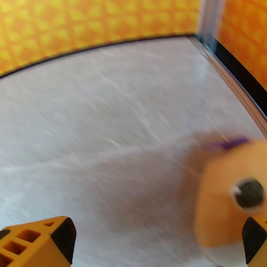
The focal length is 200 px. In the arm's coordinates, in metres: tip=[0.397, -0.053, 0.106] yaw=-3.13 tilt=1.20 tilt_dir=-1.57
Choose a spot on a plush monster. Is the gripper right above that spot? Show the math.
Plush monster: pixel (253, 189)
Going straight down, the gripper lands at: (153, 246)
Gap right in the image ≈ 0.064 m
Gap up in the image ≈ 0.023 m
Image right, in the arm's axes = (cos(yaw), sin(yaw)) = (cos(-3.13), sin(-3.13)) = (-1.000, -0.012)
Image up, in the arm's axes = (-sin(yaw), cos(yaw)) = (0.012, -1.000)
Move = gap right × image right + gap up × image up = 0.064 × (-1.000, -0.012) + 0.023 × (0.012, -1.000) = (-0.064, -0.024) m
New position = tip + move = (0.397, -0.053) + (-0.064, -0.024) = (0.333, -0.077) m
Length of the move = √((-0.064)² + (-0.024)²) = 0.068 m
Lined up (within 0.02 m)? 0.068 ≥ 0.02, so no
